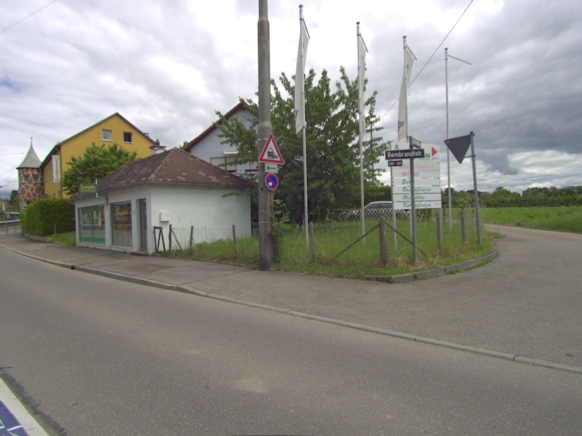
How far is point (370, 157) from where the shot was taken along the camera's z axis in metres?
18.4

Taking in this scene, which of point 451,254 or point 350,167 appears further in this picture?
point 350,167

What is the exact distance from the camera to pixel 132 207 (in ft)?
57.0

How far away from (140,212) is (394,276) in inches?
424

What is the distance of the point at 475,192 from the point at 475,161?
2.57 feet

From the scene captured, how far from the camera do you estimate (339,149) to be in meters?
16.1

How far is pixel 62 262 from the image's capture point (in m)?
12.9

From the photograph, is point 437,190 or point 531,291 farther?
point 437,190

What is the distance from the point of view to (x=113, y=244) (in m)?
16.1

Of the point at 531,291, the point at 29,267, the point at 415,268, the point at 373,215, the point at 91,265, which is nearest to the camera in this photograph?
the point at 531,291

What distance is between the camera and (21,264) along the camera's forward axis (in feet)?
44.0

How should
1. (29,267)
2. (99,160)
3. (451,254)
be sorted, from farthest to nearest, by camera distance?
(99,160)
(29,267)
(451,254)

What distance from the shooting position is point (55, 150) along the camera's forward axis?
32.8 meters

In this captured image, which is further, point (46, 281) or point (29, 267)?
point (29, 267)

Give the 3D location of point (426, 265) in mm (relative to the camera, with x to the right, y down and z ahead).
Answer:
(2852, 972, 7822)

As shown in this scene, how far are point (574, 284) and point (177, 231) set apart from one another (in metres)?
12.0

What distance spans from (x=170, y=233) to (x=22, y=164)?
140 ft

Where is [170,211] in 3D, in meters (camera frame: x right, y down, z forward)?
(-4.66, -0.24, 13.77)

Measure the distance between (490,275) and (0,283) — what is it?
458 inches

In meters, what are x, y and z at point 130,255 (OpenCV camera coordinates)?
(-6.23, 1.43, 13.79)

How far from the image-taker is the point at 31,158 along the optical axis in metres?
44.5

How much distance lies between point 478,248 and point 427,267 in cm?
254

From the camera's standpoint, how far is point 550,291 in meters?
6.07
